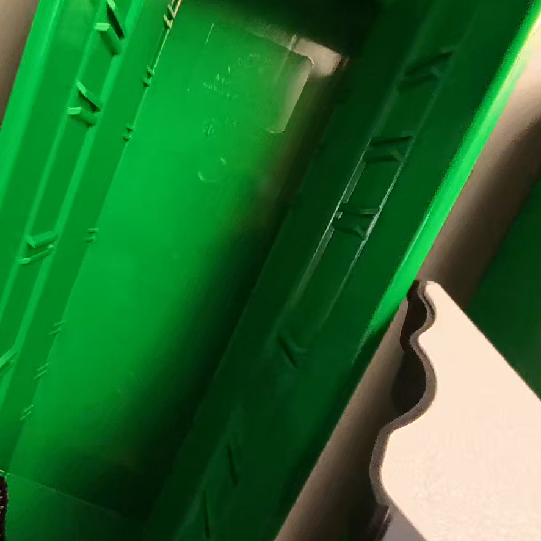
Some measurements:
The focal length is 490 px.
Query: Estimate depth: point (286, 96). Report lengths in centimetres.
Result: I'd say 21.3 cm.
Query: Estimate the camera's range to point (267, 265). Report lengths in centimetres.
Result: Looks like 22.3 cm.
Query: Please report the distance between the lens and point (315, 439). Report lengths in centimetres.
Result: Close to 13.5 cm.
Query: Can you estimate how far point (20, 148) is from point (286, 96) (centimetres)?
Result: About 12.8 cm apart.
Query: Need to know the nearer one: point (265, 244) or point (388, 69).
Result: That's point (388, 69).
Query: Tell me the distance between the camera and point (27, 402). Report lengths in centimetres.
Result: Around 21.1 cm.
Query: 5 cm — is point (20, 148) closer than that to the camera? (yes/no)
Result: No.
